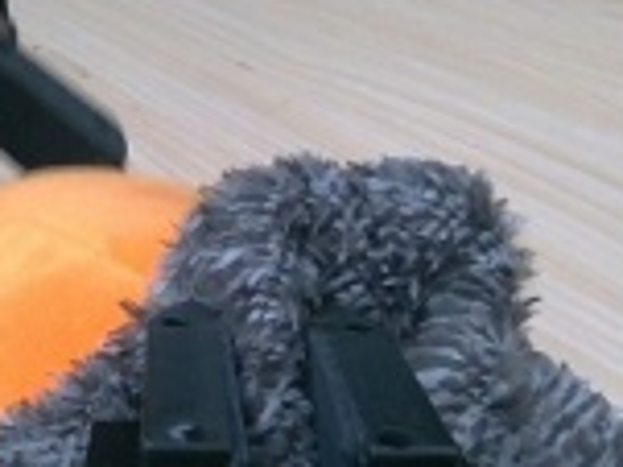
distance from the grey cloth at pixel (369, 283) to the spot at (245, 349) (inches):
0.9
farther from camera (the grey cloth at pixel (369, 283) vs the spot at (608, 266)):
spot at (608, 266)
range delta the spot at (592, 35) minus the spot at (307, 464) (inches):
13.9
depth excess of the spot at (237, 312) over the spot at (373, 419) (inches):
0.9
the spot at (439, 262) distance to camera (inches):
4.4
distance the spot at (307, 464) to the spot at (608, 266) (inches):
9.3
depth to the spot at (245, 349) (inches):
3.7
